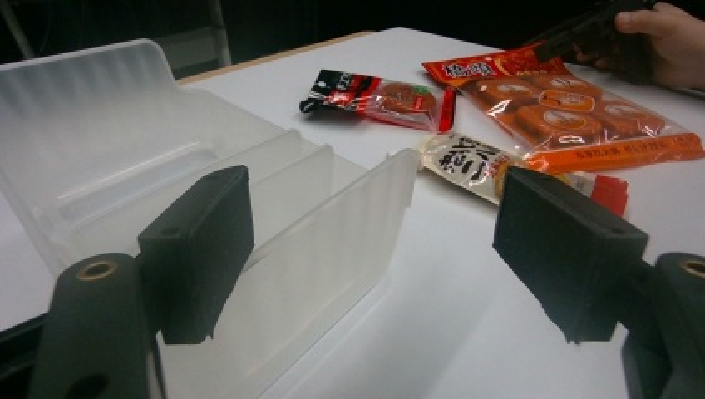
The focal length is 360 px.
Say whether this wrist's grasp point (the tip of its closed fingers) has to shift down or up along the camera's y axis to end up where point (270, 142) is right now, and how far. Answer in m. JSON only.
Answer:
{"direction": "up", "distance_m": 0.035}

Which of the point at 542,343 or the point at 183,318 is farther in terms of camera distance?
the point at 542,343

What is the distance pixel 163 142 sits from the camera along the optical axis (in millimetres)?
299

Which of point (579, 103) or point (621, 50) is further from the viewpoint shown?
point (621, 50)

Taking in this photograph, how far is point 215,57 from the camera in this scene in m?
1.828

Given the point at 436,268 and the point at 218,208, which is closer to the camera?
the point at 218,208

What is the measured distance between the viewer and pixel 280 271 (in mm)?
114

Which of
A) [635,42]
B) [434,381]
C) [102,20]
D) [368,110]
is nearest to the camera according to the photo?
[434,381]

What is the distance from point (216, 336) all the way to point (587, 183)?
27.5 centimetres

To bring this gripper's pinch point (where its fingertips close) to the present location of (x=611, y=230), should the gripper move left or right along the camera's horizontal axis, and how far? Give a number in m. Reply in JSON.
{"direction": "right", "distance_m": 0.040}

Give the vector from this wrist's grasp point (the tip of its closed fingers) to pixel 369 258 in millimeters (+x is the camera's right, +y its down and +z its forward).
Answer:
(-1, 26, 61)

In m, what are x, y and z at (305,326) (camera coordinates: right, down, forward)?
(-0.020, 0.054, 0.155)

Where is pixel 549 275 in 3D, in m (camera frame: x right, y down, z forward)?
(0.046, 0.017, 0.083)

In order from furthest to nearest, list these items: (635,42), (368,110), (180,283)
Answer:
1. (635,42)
2. (368,110)
3. (180,283)

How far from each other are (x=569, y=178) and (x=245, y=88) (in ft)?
1.151

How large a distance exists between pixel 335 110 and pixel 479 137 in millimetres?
152

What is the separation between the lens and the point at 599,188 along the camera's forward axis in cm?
26.4

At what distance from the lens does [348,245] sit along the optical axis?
14.5cm

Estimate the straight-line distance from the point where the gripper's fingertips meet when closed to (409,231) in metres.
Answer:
0.136

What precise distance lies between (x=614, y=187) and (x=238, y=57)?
2.425 meters

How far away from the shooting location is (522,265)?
9.3 cm

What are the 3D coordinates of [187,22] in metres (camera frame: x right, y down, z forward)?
(-0.833, -0.895, 1.807)

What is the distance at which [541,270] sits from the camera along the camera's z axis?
8.6 centimetres

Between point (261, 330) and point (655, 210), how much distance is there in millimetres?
297

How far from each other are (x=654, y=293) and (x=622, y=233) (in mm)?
12

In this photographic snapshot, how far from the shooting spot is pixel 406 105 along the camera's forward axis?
357mm

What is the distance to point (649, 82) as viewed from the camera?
0.474 meters
